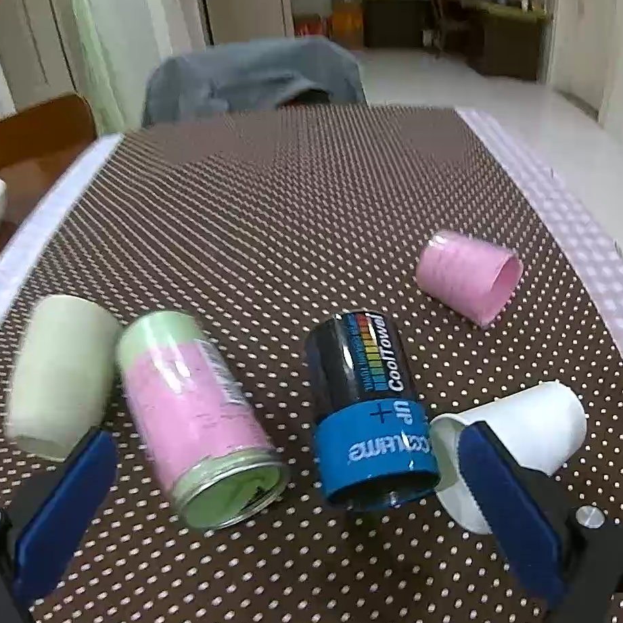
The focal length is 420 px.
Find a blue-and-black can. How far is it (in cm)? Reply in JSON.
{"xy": [366, 410], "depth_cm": 20.7}
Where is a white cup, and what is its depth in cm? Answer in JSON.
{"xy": [518, 433], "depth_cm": 18.3}
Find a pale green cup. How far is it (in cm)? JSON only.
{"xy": [58, 375], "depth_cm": 24.4}
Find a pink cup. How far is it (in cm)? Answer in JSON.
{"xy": [469, 278], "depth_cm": 28.9}
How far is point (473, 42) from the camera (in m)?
2.995
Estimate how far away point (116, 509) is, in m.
0.237
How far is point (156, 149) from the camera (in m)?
0.615
